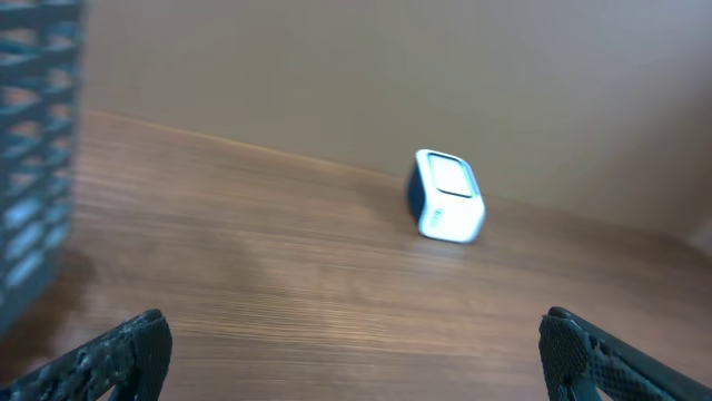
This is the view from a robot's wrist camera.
Query: What depth would a depth sensor at the camera report for point 235,340?
[A] 518 mm [B] 283 mm
Result: [B]
Query: How much distance separates the camera from point 157,153?
[A] 311 mm [B] 486 mm
Result: [B]
Query: what is distance of point 149,359 to the camera
[A] 85 mm [B] 25 mm [C] 38 mm [D] 57 mm
Result: [A]
Query: Tell me which of point 275,339 and point 314,232 is more distant from the lens.
[A] point 275,339 [B] point 314,232
Result: [B]
